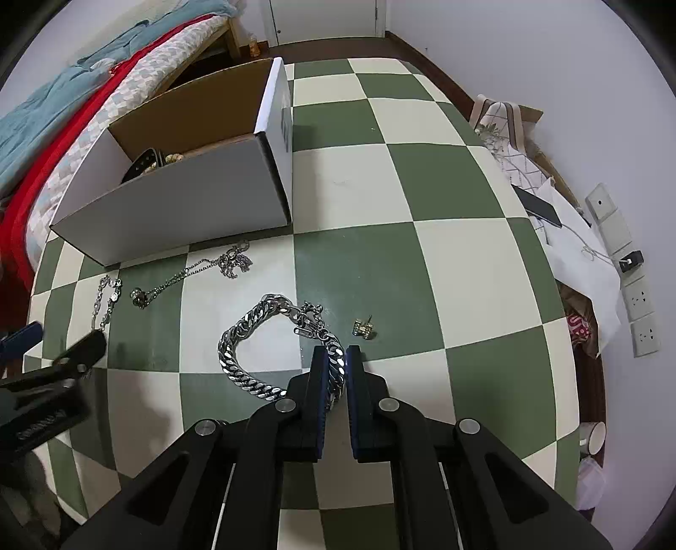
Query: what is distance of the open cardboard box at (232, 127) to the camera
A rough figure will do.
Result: About 190 mm
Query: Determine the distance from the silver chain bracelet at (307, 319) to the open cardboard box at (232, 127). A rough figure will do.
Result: About 187 mm
